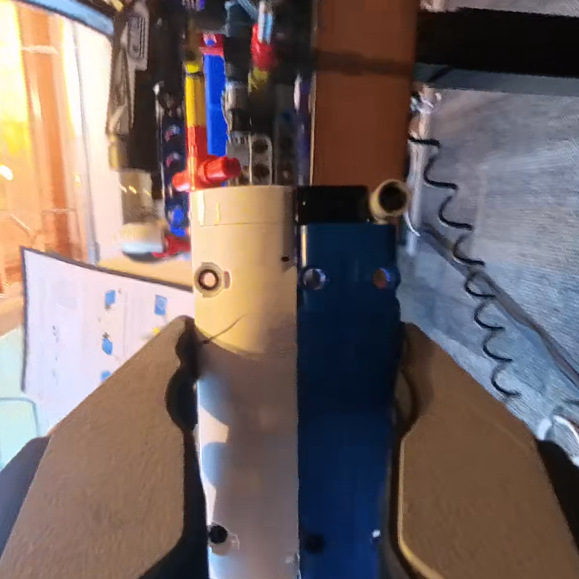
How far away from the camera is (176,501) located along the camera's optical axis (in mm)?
75

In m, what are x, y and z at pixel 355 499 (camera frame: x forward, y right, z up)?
(0.122, 0.016, -0.052)

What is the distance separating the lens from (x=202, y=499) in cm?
7.7

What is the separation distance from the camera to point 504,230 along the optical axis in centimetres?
141.0

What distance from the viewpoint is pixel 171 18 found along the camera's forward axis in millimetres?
168

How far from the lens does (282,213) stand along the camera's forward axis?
0.392ft

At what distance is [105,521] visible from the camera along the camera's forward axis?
7.2 cm

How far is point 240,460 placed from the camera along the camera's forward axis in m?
0.121

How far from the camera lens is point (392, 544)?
6.7 cm

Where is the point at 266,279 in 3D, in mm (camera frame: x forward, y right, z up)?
(119, -5, 1)

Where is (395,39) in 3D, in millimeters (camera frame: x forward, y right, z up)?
(178, 33, 75)

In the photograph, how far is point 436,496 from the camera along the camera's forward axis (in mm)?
76
